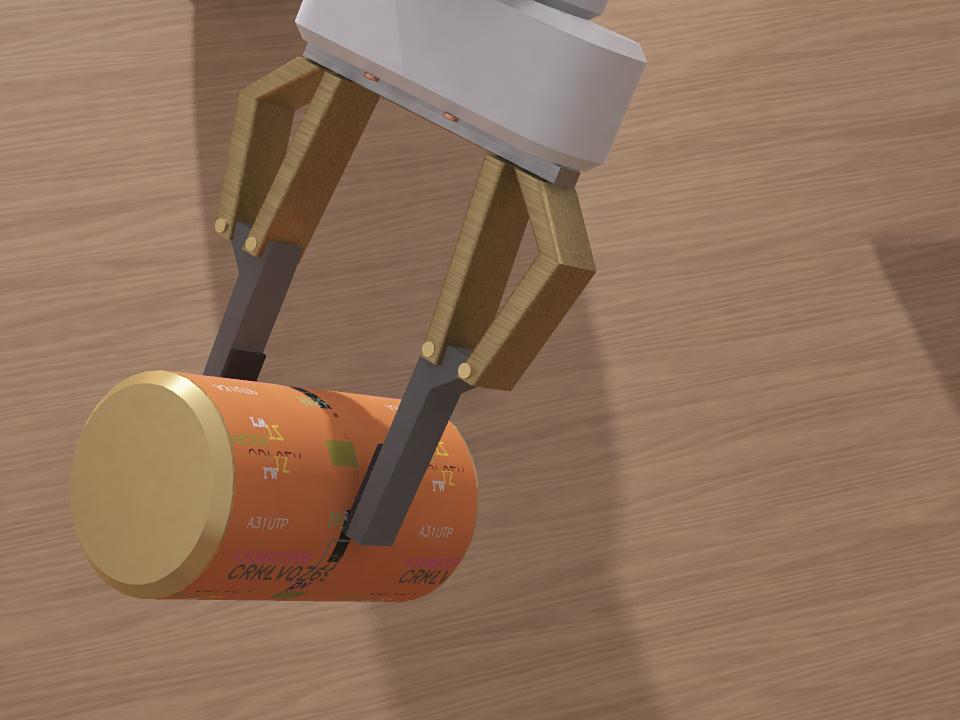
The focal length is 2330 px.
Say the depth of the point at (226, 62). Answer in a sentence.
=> The camera is 110.1 centimeters from the point at (226, 62).
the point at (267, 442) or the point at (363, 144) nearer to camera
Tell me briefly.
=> The point at (267, 442), it seems.
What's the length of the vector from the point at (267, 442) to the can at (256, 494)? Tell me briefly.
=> Looks like 1.7 centimeters.
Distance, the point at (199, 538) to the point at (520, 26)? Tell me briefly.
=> About 17.0 centimeters apart.
